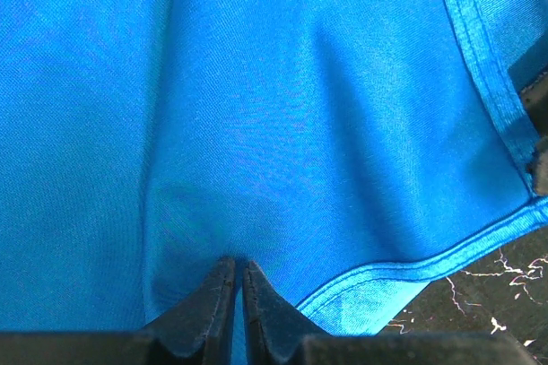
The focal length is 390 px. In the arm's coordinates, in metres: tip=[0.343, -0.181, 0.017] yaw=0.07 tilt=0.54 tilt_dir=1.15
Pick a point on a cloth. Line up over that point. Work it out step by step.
Cloth: at (117, 141)
Where the gripper would land: (236, 264)
Error right in the image ~ -0.039 m
Error up in the image ~ 0.050 m
Image right, in the arm's axes = (cos(yaw), sin(yaw)) = (cos(0.07), sin(0.07)) = (0.998, 0.070)
Image up, in the arm's axes = (-sin(yaw), cos(yaw)) = (-0.070, 0.998)
Move = error right * image right + error up * image up = -0.039 * (0.998, 0.070) + 0.050 * (-0.070, 0.998) = (-0.042, 0.047) m
Goal = tip + move = (0.343, -0.181) + (-0.042, 0.047) = (0.301, -0.134) m
Distance to move = sqrt((-0.042)**2 + 0.047**2) = 0.063 m
Already lined up (within 0.02 m)? 0.063 >= 0.02, so no
